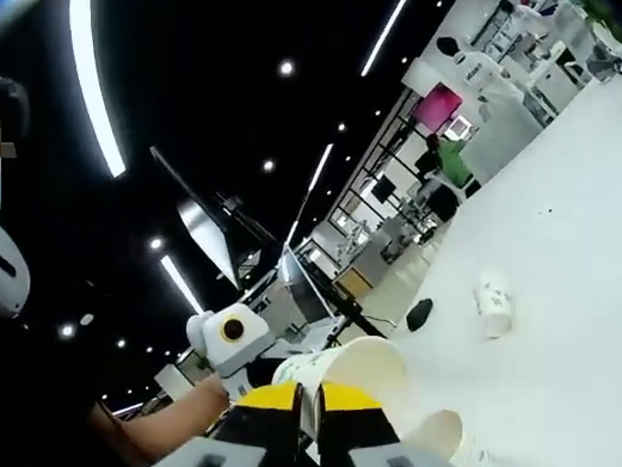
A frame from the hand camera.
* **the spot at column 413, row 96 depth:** 446.6 centimeters
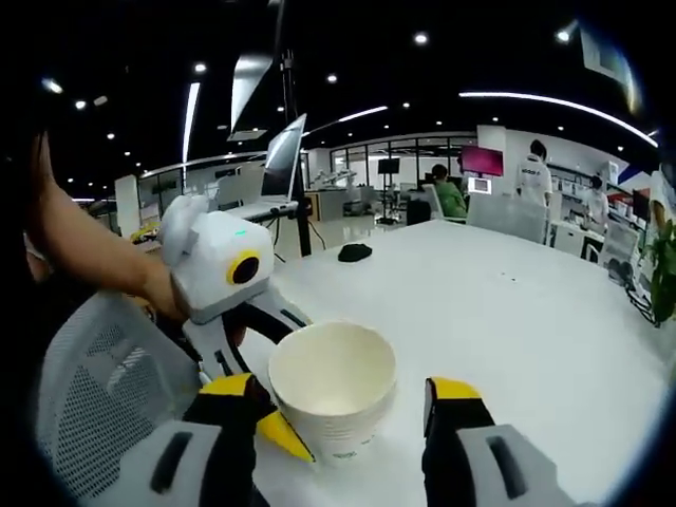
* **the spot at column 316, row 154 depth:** 510.9 centimeters
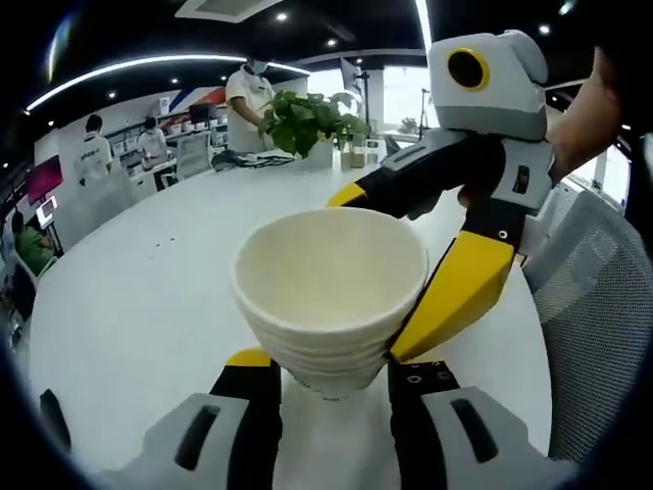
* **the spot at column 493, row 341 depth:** 15.5 centimeters
